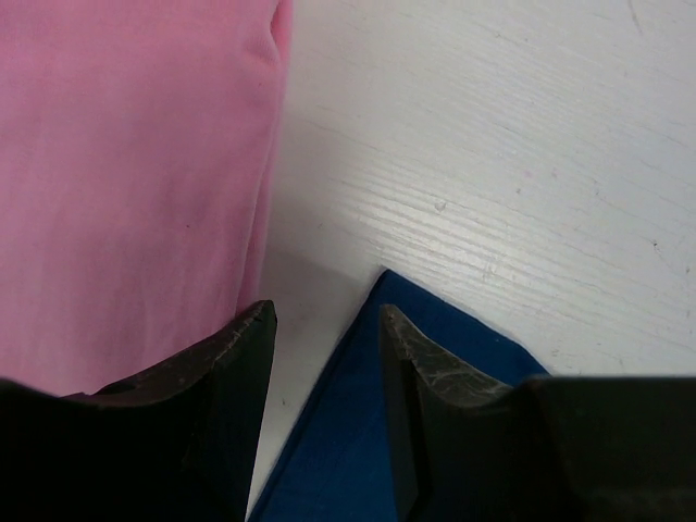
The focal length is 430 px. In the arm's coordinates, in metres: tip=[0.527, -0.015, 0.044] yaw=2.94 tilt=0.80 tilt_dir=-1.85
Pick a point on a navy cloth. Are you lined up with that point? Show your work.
Navy cloth: at (332, 473)
Where the gripper would land, going straight down: (322, 301)
Gap right in the image ≈ 0.004 m
Gap up in the image ≈ -0.076 m
Image right, in the arm's axes = (cos(yaw), sin(yaw)) = (cos(2.94), sin(2.94)) = (-0.980, 0.200)
Image up, in the arm's axes = (-sin(yaw), cos(yaw)) = (-0.200, -0.980)
Move = gap right * image right + gap up * image up = 0.004 * (-0.980, 0.200) + (-0.076) * (-0.200, -0.980) = (0.011, 0.075) m
New position = tip + move = (0.527, -0.015) + (0.011, 0.075) = (0.538, 0.060) m
Length of the move = sqrt(0.011^2 + 0.075^2) = 0.076 m
Lined up (within 0.02 m)? 0.076 >= 0.02, so no
